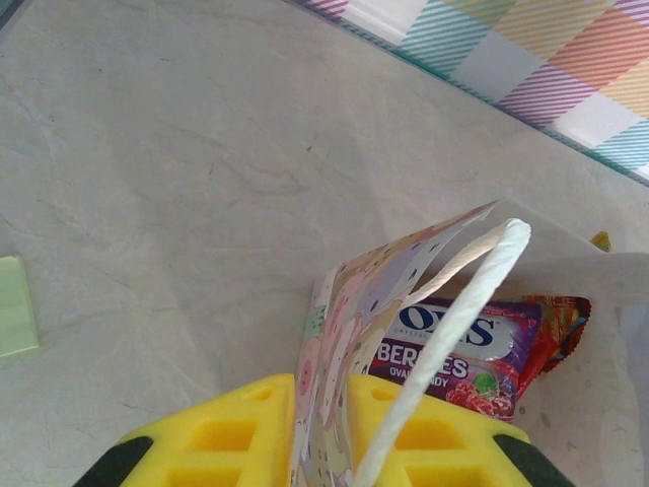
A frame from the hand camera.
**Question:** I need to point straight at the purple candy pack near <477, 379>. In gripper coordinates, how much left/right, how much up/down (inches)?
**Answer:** 3.5in to the right and 3.7in down

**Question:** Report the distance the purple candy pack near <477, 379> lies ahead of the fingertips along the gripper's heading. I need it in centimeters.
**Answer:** 9.9cm

